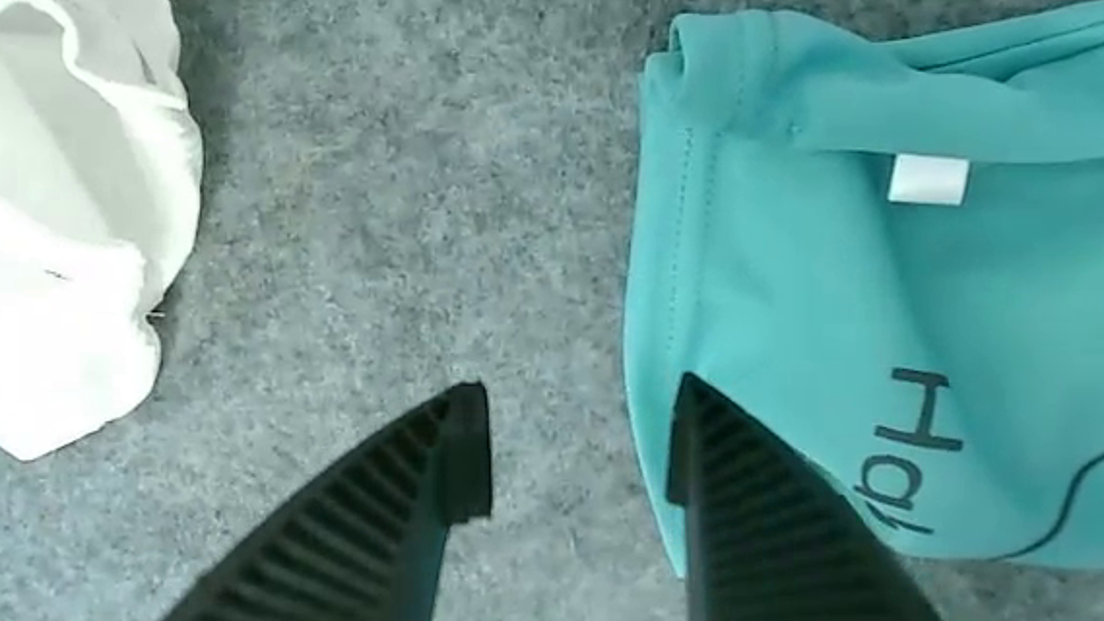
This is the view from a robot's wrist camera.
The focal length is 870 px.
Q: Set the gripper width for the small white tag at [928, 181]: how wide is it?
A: 11 mm.
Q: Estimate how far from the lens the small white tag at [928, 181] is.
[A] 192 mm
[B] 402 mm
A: A
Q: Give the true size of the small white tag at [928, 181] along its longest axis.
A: 16 mm.
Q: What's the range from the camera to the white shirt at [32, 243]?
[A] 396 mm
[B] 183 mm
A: B
